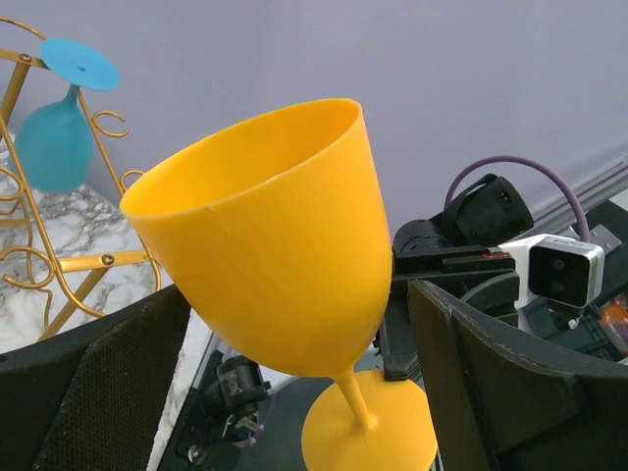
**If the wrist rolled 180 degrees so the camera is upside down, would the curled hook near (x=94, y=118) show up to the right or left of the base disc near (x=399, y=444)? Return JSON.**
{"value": "right"}

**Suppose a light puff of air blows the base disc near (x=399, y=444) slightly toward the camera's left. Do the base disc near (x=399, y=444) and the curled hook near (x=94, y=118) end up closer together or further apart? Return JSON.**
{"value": "closer together"}

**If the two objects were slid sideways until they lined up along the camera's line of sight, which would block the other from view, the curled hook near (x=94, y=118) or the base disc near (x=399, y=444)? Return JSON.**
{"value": "the base disc"}

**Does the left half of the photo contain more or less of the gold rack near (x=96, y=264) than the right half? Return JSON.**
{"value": "more"}

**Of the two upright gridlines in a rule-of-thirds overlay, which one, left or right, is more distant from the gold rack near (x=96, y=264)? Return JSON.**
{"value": "right"}

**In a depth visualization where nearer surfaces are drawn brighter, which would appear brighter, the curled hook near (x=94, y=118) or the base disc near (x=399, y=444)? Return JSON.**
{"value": "the base disc"}

